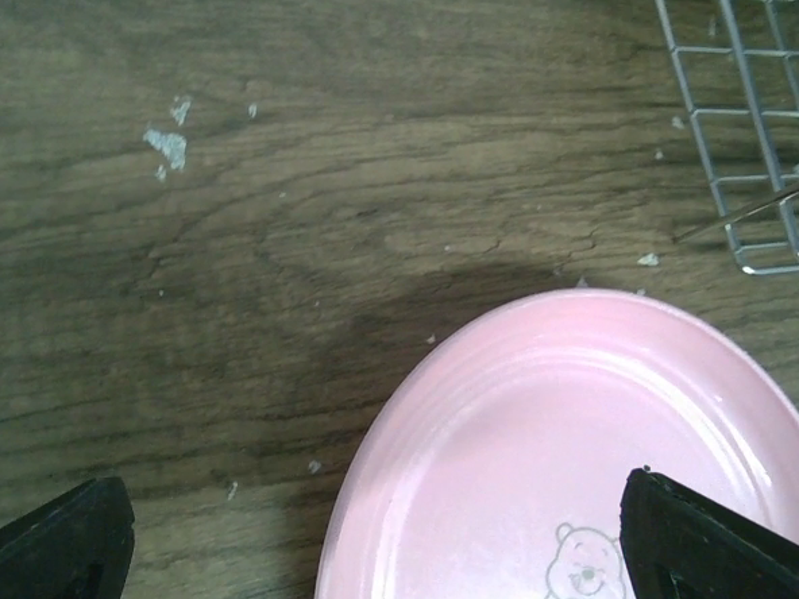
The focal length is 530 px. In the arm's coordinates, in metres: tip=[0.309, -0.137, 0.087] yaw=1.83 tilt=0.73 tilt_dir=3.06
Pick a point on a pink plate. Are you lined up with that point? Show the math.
Pink plate: at (477, 516)
Where the gripper would land if lowered vertically: (306, 482)
Gap right in the image ≈ 0.056 m
Gap up in the image ≈ -0.012 m
Image right, in the arm's axes = (cos(yaw), sin(yaw)) = (cos(1.83), sin(1.83)) = (-0.256, 0.967)
Image up, in the arm's axes = (-sin(yaw), cos(yaw)) = (-0.967, -0.256)
Move = gap right * image right + gap up * image up = 0.056 * (-0.256, 0.967) + (-0.012) * (-0.967, -0.256) = (-0.003, 0.057) m
Goal = tip + move = (0.309, -0.137) + (-0.003, 0.057) = (0.306, -0.080) m
Distance to move = sqrt((-0.003)^2 + 0.057^2) = 0.057 m
Lined up (within 0.02 m)? 0.057 >= 0.02, so no
